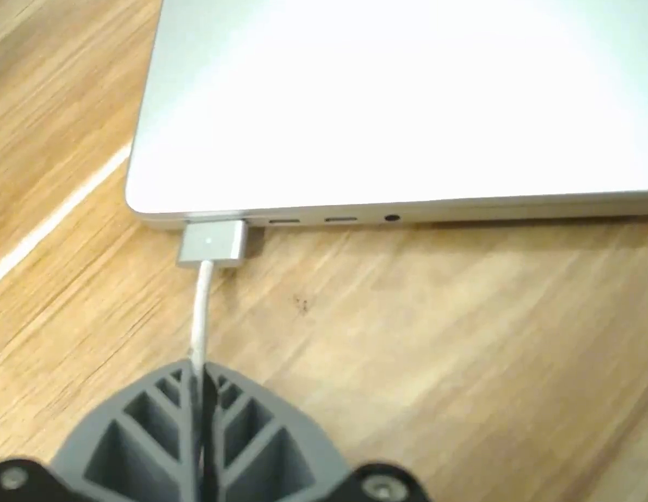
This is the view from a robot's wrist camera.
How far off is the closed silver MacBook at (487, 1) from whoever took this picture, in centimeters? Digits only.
15.7
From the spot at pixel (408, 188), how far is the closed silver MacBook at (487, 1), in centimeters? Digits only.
6.7
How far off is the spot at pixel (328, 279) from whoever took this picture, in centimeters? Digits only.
14.6
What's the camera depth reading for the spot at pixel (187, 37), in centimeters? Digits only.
16.6
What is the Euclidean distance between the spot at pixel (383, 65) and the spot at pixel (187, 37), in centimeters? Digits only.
6.5
